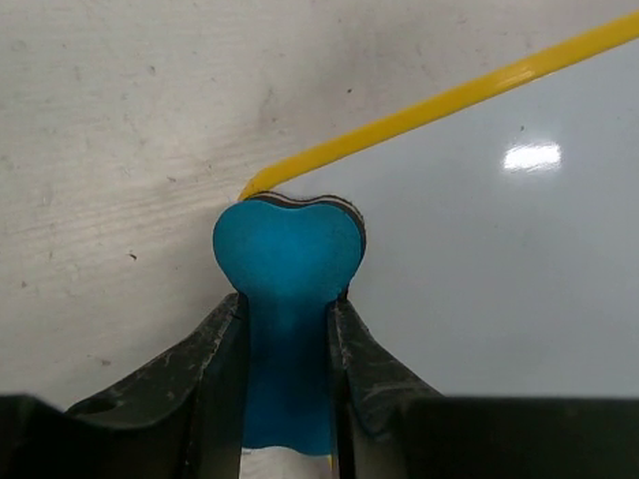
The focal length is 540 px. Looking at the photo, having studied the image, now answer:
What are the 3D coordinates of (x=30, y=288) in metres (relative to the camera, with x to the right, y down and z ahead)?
(-0.088, 0.015, 0.161)

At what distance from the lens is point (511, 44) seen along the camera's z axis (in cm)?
25.6

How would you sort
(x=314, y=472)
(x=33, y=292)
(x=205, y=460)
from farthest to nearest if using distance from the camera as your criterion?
(x=314, y=472) > (x=33, y=292) > (x=205, y=460)

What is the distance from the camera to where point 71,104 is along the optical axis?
0.561 feet

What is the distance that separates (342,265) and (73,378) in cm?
9.4

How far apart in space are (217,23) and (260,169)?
5.5 centimetres

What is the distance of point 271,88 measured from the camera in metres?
0.201

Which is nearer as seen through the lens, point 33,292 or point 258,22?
point 33,292

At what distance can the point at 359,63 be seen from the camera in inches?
8.61

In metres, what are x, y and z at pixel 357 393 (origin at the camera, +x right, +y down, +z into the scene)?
(0.006, 0.023, 0.080)

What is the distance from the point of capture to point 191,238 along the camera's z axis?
18.3 cm

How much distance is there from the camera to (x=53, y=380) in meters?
0.161

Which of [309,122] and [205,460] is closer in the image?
[205,460]

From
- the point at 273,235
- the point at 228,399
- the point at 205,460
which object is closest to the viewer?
the point at 205,460

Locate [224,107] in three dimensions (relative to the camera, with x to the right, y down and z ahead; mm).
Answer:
(-34, -47, 193)

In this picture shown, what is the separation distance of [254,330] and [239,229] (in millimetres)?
26

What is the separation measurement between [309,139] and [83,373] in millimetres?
114

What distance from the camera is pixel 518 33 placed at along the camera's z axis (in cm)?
25.8

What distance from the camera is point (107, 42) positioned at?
0.177 metres

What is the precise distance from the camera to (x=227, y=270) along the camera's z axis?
13.8cm

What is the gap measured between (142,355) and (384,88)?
14.0 cm

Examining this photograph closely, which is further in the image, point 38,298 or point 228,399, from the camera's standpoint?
point 38,298
